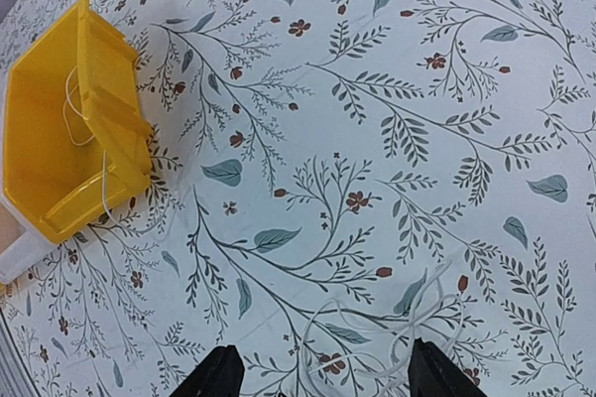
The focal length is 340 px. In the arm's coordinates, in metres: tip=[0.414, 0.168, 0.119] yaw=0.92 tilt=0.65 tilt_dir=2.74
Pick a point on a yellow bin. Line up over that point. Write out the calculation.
Yellow bin: at (54, 176)
Going straight down, the gripper lands at: (356, 304)
Error right in the picture ≈ -0.259 m
Error up in the picture ≈ 0.094 m
Picture right, in the arm's axes = (cos(yaw), sin(yaw)) = (cos(0.92), sin(0.92)) = (0.606, 0.796)
Picture up, in the arm's axes = (-sin(yaw), cos(yaw)) = (-0.796, 0.606)
Move = error right * picture right + error up * picture up = -0.259 * (0.606, 0.796) + 0.094 * (-0.796, 0.606) = (-0.232, -0.149) m
Goal = tip + move = (0.414, 0.168) + (-0.232, -0.149) = (0.182, 0.019) m
Distance to move = sqrt((-0.232)^2 + (-0.149)^2) = 0.276 m
Lined up to begin with (within 0.02 m)? 0.276 >= 0.02, so no
